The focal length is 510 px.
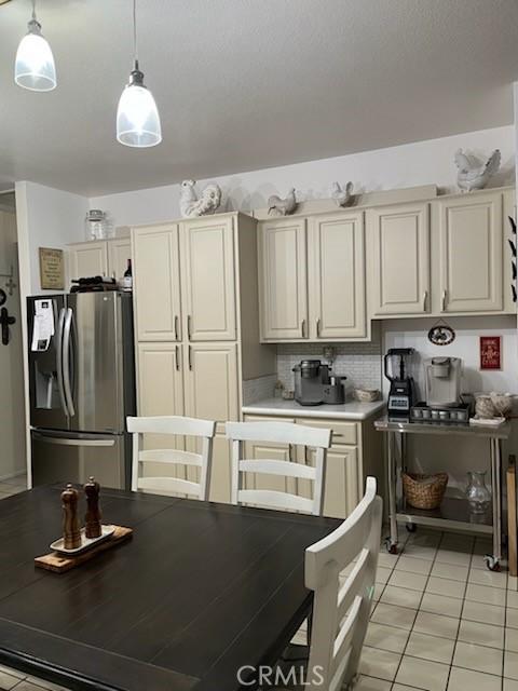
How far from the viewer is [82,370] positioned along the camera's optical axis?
12.6ft

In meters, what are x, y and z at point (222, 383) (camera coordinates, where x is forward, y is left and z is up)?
(3.59, 0.25, -0.27)

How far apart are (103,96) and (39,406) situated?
7.90ft

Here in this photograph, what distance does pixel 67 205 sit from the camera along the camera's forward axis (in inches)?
181

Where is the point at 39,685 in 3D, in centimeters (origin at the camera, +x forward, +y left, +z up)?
(202, 87, -134)

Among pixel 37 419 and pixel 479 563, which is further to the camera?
pixel 37 419

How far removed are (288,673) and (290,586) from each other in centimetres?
28

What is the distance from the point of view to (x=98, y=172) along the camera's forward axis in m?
4.03

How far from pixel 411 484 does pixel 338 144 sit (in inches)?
91.4

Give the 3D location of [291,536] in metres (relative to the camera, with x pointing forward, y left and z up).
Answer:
(1.61, -0.10, -0.60)

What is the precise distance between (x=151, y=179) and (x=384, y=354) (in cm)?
239

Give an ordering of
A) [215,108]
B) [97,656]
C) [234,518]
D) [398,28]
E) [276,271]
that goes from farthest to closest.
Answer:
1. [276,271]
2. [215,108]
3. [398,28]
4. [234,518]
5. [97,656]

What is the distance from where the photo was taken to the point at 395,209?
330 cm

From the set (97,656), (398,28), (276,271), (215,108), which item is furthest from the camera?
(276,271)

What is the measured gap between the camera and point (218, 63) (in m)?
2.42

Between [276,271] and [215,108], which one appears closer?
[215,108]

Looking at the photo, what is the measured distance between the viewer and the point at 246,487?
139 inches

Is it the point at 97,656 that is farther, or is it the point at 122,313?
the point at 122,313

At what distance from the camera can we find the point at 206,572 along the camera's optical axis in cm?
138

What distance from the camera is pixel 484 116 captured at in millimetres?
3098

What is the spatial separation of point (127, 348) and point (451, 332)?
234 centimetres

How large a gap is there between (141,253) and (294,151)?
1.34 meters

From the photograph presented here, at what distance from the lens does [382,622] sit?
7.82 feet
